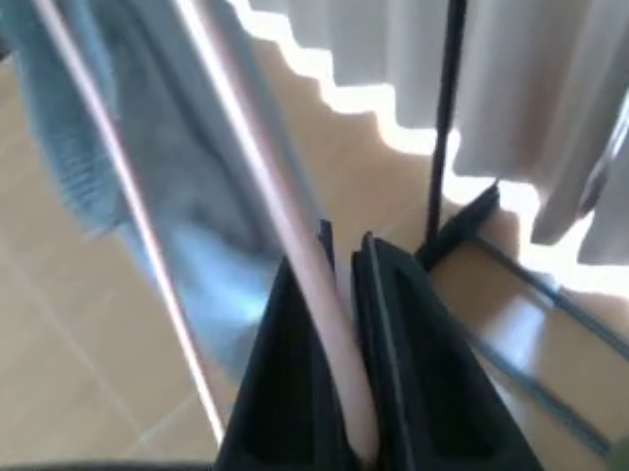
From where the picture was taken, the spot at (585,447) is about 1.015 m away.
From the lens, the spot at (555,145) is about 1.038 m away.
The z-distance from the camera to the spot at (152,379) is 1.163 m.
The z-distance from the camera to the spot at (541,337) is 1.117 m.
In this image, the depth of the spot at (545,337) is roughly 1.117 m.
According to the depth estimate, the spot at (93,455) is 1.111 m from the camera.
